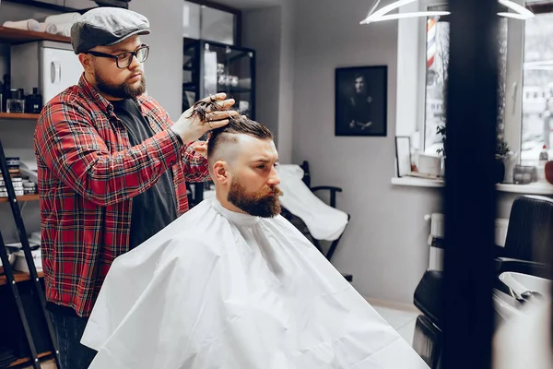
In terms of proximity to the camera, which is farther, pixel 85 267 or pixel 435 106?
pixel 435 106

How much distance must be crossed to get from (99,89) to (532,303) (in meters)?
1.22

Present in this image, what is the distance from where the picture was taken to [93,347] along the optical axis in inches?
61.2

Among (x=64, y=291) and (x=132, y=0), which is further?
(x=132, y=0)

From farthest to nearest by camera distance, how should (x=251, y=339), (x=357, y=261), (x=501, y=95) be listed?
1. (x=357, y=261)
2. (x=251, y=339)
3. (x=501, y=95)

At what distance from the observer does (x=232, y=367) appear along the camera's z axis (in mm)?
1391

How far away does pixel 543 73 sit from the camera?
4301 millimetres

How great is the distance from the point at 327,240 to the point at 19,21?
2522 mm

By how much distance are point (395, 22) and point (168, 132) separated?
3335 mm

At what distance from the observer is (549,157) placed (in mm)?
4227

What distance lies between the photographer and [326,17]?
4840 mm

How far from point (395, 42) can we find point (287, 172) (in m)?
1.25

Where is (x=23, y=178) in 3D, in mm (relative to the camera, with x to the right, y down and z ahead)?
(-1315, -31, 3158)

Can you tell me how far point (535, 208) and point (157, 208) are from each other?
1.99 metres

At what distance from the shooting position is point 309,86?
16.4 ft

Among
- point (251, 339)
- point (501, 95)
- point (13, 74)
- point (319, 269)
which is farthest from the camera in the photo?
point (13, 74)

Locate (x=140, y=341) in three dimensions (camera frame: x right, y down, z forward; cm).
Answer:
(-33, 39, 149)

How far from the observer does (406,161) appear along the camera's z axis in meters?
4.66

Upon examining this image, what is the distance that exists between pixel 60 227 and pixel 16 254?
69.2 inches

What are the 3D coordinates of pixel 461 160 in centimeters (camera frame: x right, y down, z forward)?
(12, -2, 39)

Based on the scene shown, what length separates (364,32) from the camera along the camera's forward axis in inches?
183

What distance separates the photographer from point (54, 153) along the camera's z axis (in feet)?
5.03

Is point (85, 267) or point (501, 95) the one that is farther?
point (85, 267)
